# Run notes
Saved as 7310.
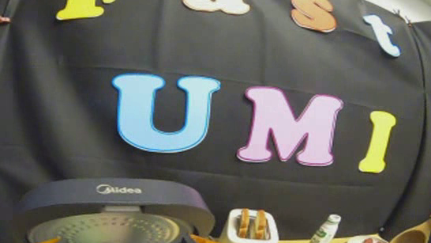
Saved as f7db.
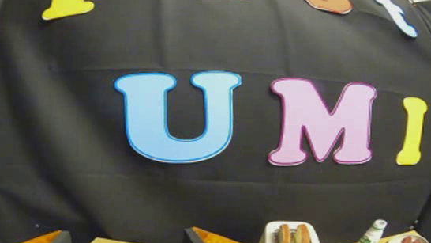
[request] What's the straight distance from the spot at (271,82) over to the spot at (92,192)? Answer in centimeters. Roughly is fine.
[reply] 63 centimetres
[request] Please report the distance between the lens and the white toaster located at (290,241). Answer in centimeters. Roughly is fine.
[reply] 50 centimetres
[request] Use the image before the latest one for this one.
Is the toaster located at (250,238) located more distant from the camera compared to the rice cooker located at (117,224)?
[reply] yes
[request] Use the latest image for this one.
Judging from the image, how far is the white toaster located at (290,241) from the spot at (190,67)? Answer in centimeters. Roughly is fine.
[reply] 55 centimetres
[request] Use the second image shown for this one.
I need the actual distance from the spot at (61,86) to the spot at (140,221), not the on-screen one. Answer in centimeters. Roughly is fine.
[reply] 52 centimetres
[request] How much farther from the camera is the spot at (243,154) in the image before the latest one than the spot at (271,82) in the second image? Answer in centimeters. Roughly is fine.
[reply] 12 centimetres
